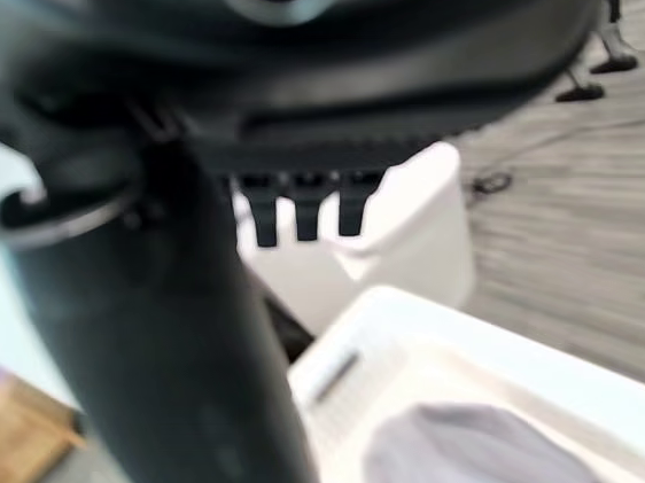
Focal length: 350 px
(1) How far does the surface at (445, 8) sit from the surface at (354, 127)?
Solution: 21 millimetres or so.
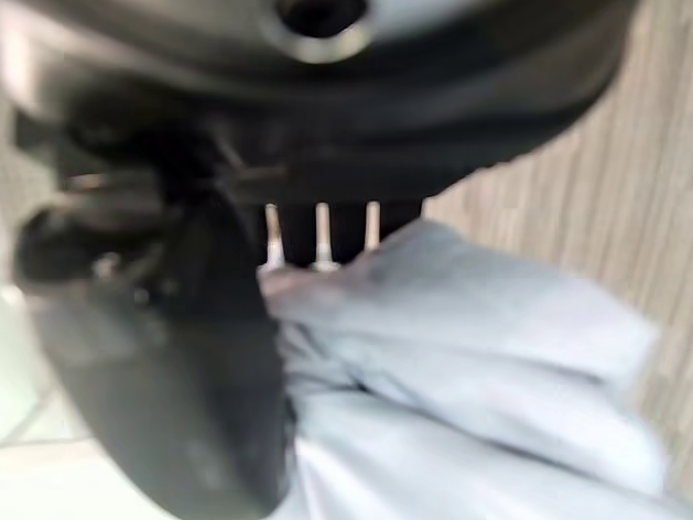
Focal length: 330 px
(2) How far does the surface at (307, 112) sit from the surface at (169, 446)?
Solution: 83 millimetres or so.
